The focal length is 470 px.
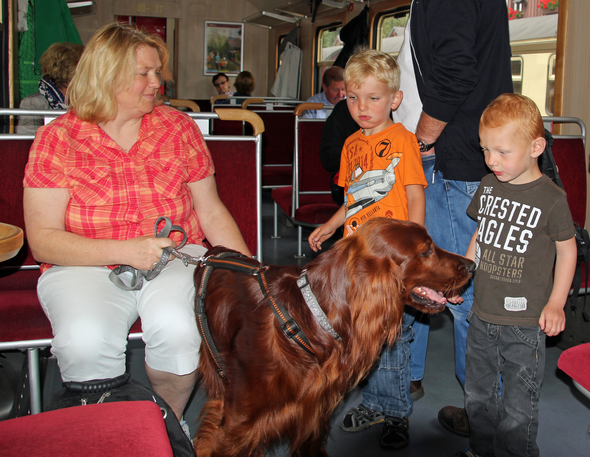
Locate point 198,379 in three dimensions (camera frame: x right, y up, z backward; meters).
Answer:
(-0.38, -0.59, -1.82)

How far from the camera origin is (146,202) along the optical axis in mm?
1758

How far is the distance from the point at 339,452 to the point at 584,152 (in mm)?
2481

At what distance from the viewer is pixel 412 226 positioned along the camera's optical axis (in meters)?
1.41

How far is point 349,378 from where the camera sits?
4.49ft

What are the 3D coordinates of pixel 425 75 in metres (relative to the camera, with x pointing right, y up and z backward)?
(0.49, 0.58, -1.78)

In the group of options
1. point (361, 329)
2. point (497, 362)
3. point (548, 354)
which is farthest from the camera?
point (548, 354)

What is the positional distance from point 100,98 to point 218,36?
513 inches

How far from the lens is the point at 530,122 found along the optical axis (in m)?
1.41

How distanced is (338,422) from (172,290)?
959 millimetres

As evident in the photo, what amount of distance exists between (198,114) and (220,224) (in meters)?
0.75

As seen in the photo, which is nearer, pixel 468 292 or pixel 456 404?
pixel 468 292

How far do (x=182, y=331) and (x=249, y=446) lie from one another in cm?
42

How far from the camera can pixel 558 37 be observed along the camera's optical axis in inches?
154

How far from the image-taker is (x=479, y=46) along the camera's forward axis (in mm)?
1669

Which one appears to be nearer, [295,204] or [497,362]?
[497,362]

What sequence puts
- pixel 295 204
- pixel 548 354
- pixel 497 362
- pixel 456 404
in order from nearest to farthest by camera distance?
pixel 497 362 → pixel 456 404 → pixel 548 354 → pixel 295 204

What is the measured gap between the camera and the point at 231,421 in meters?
1.40

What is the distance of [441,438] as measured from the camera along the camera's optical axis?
194 cm

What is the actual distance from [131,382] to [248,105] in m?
5.70

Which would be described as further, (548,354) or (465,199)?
(548,354)

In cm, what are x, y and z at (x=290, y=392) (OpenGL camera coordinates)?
(-1, -46, -132)

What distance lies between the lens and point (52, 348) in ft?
4.80
